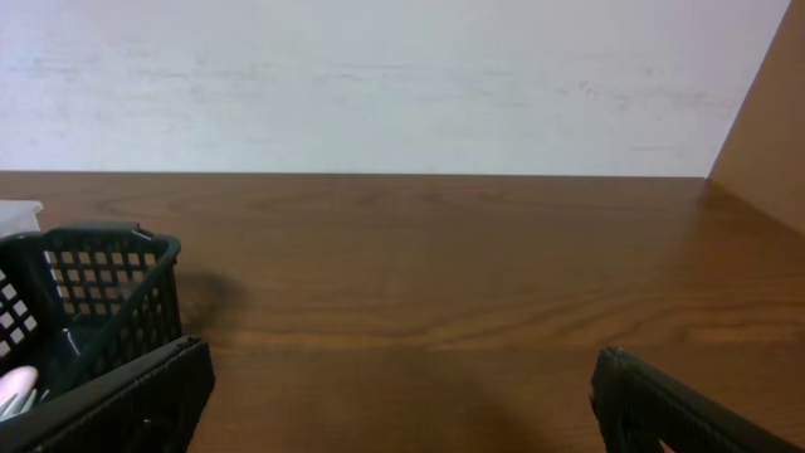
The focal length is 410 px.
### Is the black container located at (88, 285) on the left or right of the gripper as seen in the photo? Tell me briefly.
The black container located at (88, 285)? left.

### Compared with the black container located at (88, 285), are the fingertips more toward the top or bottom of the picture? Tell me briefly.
The fingertips are nearer the bottom of the picture than the black container located at (88, 285).

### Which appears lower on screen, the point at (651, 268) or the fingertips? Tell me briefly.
In the photo, the fingertips appear lower than the point at (651, 268).

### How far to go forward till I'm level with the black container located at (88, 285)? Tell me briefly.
About 186 mm, forward only.

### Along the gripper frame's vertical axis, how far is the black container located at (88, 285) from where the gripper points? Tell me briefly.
You'd move 98 mm down.

